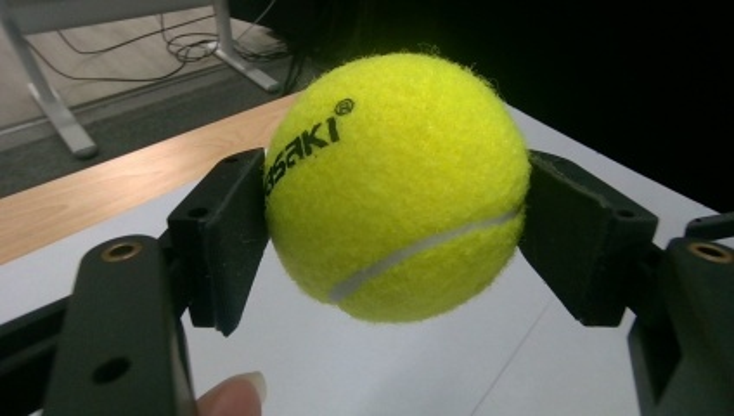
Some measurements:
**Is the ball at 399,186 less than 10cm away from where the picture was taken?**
yes

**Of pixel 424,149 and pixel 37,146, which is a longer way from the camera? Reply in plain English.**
Between pixel 424,149 and pixel 37,146, the one lying at greater depth is pixel 37,146.

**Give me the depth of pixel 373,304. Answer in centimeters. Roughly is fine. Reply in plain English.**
In this image, the depth of pixel 373,304 is roughly 7cm.

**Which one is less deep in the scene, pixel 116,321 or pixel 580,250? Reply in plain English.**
Between pixel 580,250 and pixel 116,321, the nearer to the camera turns out to be pixel 116,321.

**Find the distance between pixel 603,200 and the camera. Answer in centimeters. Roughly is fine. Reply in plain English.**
Relative to the camera, pixel 603,200 sits at a depth of 8cm.

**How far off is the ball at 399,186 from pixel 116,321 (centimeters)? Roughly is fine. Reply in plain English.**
The distance of pixel 116,321 from the ball at 399,186 is about 5cm.

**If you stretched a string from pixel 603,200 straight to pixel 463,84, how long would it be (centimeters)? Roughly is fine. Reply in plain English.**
The actual distance between pixel 603,200 and pixel 463,84 is close to 4cm.

